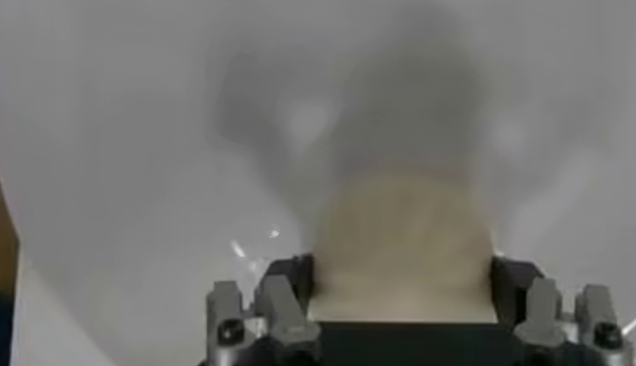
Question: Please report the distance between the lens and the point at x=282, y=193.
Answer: About 26.2cm.

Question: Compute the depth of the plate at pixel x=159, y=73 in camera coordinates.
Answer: It's roughly 25.1cm from the lens.

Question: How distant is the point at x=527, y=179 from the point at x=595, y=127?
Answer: ~3.9cm

